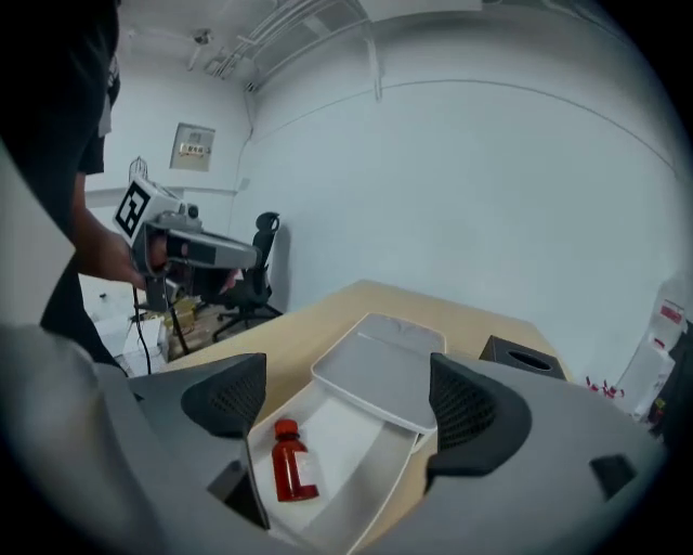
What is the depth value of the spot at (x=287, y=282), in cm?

165.5 cm.

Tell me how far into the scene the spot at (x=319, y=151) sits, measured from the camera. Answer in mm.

1124 mm.

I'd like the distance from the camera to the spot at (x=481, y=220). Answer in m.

0.675 m.

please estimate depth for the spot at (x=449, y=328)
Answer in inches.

21.2 in.

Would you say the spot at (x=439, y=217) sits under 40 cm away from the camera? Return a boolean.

False

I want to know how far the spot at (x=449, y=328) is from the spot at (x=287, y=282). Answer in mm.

1501 mm.

